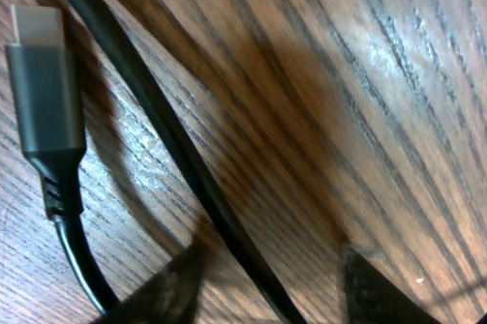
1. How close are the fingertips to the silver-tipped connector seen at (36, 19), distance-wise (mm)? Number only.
83
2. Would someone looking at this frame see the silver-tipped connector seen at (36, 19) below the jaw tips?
no
